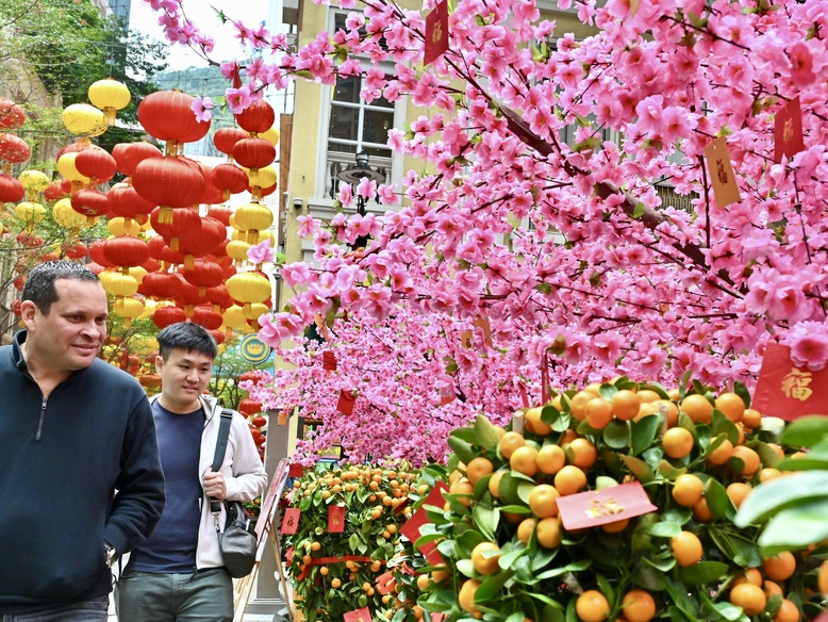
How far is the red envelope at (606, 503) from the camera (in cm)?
170.6
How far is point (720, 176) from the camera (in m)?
2.896
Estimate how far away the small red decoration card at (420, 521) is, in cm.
273.4
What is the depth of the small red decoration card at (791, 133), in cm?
281.6
